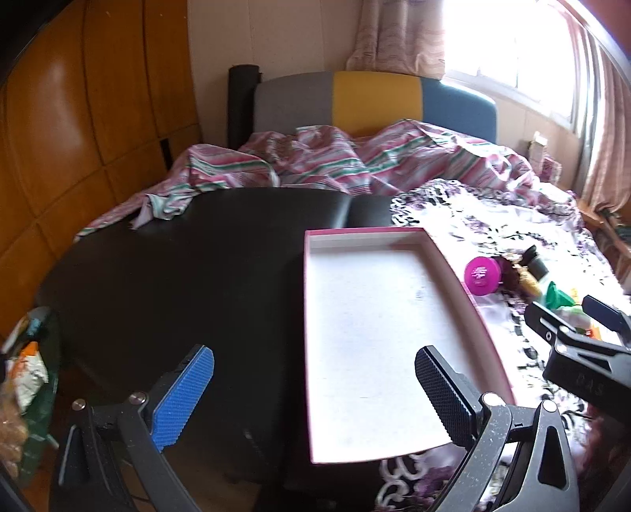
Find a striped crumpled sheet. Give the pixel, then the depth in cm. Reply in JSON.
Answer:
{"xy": [335, 158], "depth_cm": 66.6}

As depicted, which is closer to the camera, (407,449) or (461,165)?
(407,449)

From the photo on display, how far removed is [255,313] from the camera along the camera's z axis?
288 mm

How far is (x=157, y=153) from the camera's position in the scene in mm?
918

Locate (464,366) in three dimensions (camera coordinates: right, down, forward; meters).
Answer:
(0.159, 0.096, 0.206)

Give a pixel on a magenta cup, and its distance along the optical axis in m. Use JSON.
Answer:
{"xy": [482, 275], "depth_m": 0.275}

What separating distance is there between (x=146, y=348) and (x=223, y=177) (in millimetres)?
515

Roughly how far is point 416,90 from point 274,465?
3.847 feet

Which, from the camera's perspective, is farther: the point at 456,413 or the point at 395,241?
the point at 395,241

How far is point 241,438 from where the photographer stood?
6.94 inches

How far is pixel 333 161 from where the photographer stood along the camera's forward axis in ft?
2.175

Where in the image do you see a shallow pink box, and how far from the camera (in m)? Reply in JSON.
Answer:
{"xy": [420, 334], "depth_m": 0.241}

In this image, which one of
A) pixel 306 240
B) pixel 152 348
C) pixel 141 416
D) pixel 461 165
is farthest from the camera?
pixel 461 165

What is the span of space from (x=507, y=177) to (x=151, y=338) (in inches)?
35.93

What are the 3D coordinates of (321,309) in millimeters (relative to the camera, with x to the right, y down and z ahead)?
(9, 39, 278)

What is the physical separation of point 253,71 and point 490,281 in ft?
4.349

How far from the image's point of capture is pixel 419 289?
291 millimetres

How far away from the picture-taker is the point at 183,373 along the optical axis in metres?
0.079

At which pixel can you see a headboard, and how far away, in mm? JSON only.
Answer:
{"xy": [375, 99], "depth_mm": 773}

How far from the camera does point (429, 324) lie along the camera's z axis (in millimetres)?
250

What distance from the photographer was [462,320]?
24.6 cm
